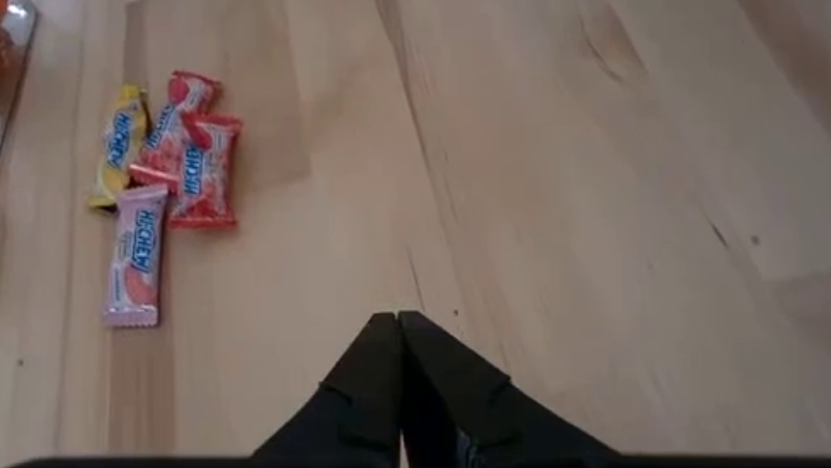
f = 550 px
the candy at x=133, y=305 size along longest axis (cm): 6
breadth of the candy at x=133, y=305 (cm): 2
